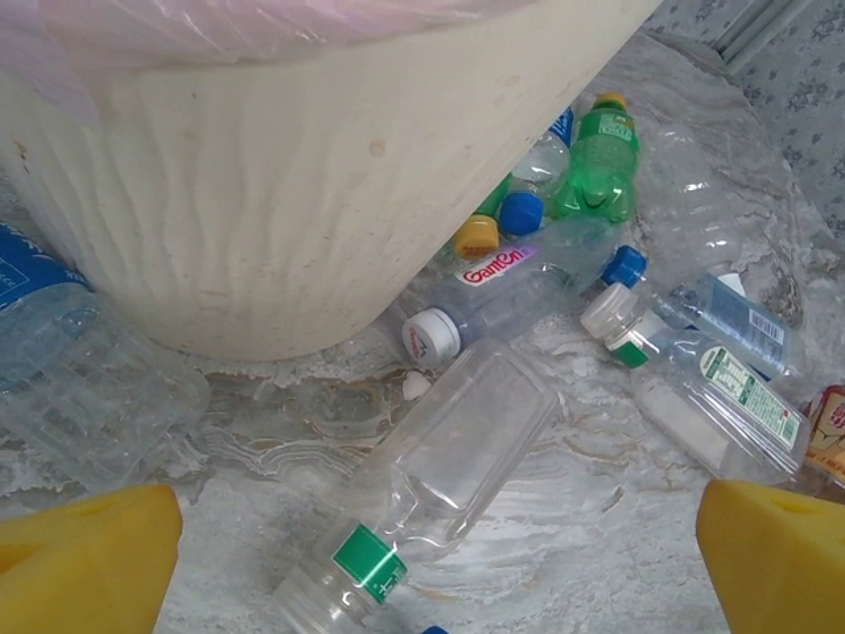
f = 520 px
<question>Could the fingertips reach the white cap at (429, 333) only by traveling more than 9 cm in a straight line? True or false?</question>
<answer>True.</answer>
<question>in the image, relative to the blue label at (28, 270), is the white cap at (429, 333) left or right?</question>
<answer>Right.</answer>
